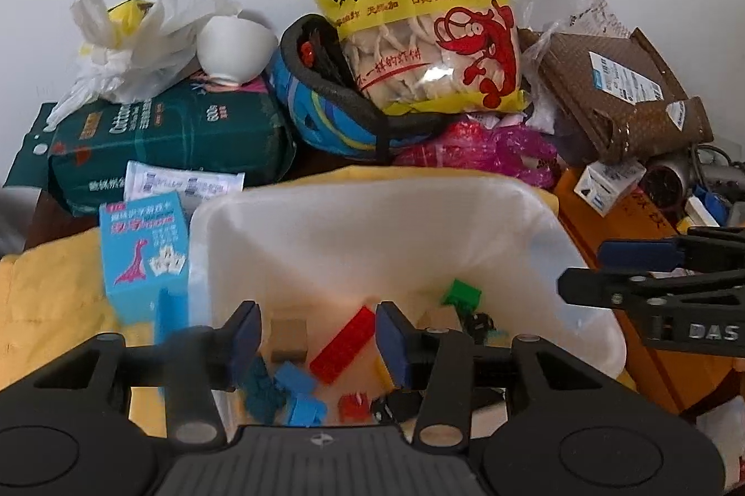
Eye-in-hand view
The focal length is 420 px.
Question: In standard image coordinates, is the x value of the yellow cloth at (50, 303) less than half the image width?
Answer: yes

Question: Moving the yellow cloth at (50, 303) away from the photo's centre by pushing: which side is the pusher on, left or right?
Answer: right

